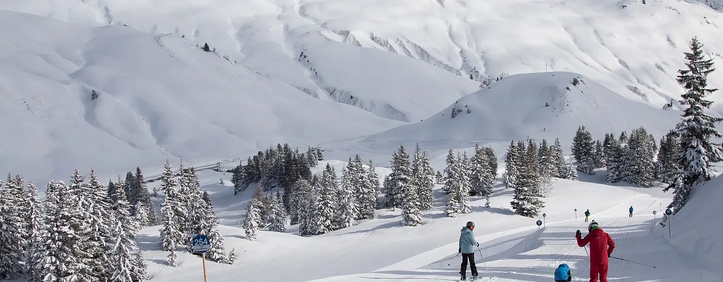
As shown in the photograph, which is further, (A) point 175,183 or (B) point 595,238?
(A) point 175,183

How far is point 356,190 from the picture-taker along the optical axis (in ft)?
220

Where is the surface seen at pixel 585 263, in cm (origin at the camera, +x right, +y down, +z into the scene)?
(788, 433, 1914)

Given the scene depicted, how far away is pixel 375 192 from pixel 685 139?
4046 cm

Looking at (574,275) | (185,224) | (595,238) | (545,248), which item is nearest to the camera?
(595,238)

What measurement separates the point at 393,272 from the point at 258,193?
5167cm

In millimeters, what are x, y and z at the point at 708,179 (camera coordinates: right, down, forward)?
(20039, 2260, 31489)

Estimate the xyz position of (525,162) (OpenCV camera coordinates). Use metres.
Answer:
(17.81, 2.38, 59.89)

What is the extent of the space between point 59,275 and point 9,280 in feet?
25.1

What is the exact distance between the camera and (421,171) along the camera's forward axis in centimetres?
5916

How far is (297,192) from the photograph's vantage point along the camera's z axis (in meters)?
74.9

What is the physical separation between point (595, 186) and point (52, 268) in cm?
6570

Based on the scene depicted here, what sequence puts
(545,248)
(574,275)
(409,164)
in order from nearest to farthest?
(574,275)
(545,248)
(409,164)

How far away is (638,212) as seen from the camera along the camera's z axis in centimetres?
5848

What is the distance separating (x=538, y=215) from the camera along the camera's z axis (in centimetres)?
5911

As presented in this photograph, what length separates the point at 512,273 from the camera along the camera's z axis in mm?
17056

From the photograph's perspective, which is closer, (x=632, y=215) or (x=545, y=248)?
(x=545, y=248)

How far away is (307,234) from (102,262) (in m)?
25.7

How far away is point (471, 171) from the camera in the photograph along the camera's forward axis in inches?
3068

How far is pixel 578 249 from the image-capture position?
77.2 ft

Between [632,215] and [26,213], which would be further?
[632,215]

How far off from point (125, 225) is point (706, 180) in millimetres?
36214

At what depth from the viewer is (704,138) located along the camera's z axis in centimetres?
3196
